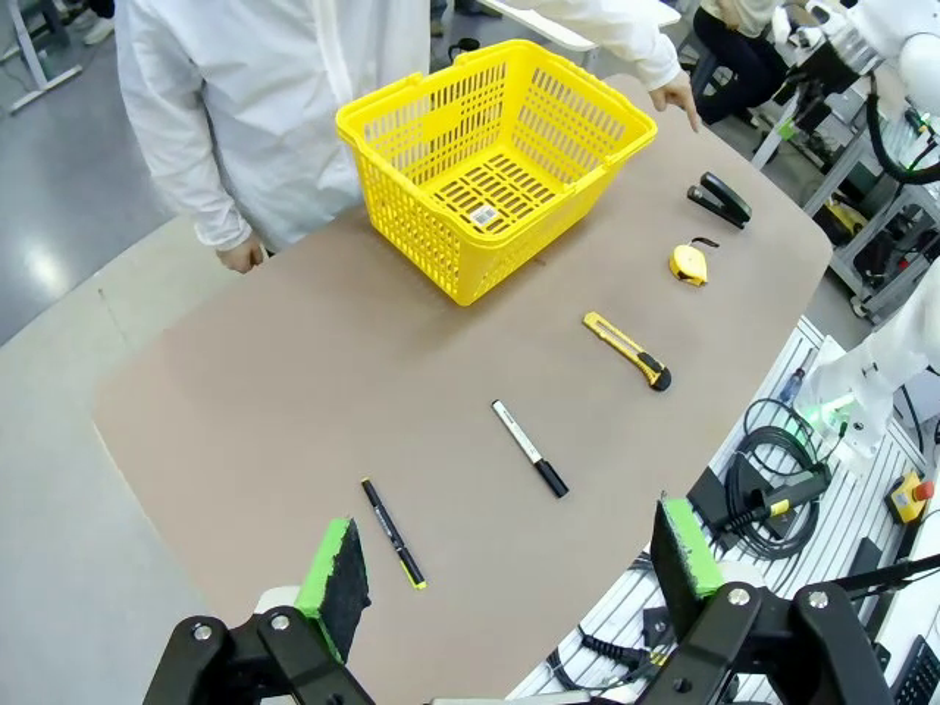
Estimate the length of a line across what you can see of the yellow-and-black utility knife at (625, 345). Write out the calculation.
True size ≈ 14.4 cm
Edges: (590, 313), (667, 385)
Size in pixels = √((667 - 590)² + (385 - 313)²) = 105 px
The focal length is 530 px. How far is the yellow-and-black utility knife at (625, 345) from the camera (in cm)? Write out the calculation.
Depth = focal length · true size / size in pixels = 530 · 14.4 / 105 = 72.7 cm
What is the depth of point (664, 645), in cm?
66.6
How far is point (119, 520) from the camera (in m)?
1.281
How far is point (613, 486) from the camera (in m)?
0.621
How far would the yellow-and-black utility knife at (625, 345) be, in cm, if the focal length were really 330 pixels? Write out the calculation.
Depth = focal length · true size / size in pixels = 330 · 14.4 / 105 = 45.3 cm
